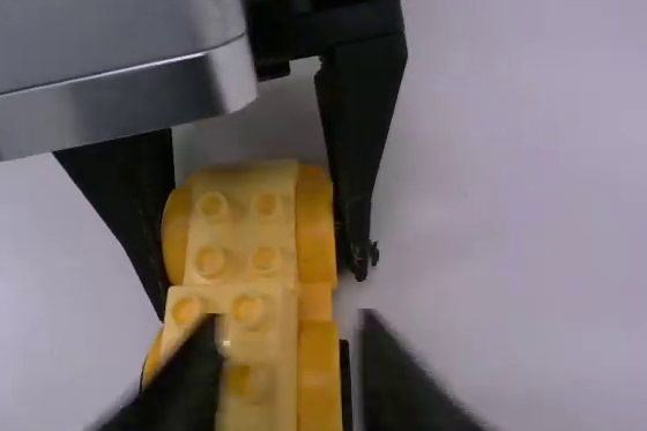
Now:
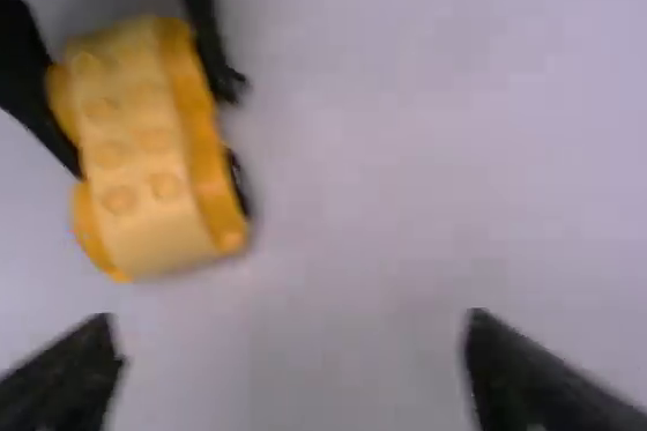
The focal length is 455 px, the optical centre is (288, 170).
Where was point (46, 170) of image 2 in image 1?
[130, 286]
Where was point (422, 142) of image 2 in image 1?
[583, 389]
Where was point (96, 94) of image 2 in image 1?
[216, 234]
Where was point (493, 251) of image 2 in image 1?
out of view
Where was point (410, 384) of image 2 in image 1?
out of view
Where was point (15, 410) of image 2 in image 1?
on the gripper
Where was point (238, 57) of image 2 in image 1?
[370, 218]
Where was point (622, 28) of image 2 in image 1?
out of view
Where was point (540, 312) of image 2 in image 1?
out of view
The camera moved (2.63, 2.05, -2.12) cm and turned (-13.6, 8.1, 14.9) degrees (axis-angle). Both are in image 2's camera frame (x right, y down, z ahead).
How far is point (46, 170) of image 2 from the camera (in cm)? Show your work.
Same point in image 1: (130, 286)
Lens distortion: small
Without the rotation = (130, 286) rotated by (13.6, -8.1, -14.9) degrees = (85, 225)
Shift in y = 225 - 170 = 55 px
Pixels from centre = 225 - 170 = 55 px
Depth = (focal length * move down - pixels from centre * move ahead) / shift = (455 * 2.05 - 55 * (-2.12)) / 55 = (932.75 - (-116.6)) / 55 = 1049.35 / 55 = 19.1 cm
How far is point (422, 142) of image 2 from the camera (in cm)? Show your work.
Same point in image 1: (583, 389)
Lens distortion: small
Without the rotation = (583, 389) rotated by (13.6, -8.1, -14.9) degrees = (511, 195)
Shift in x = 511 - 422 = 89 px
Pixels from centre = 511 - 288 = 223 px
Depth = (focal length * move right - pixels from centre * move ahead) / shift = (455 * 2.63 - 223 * (-2.12)) / 89 = (1196.65 - (-472.76)) / 89 = 1669.41 / 89 = 18.8 cm
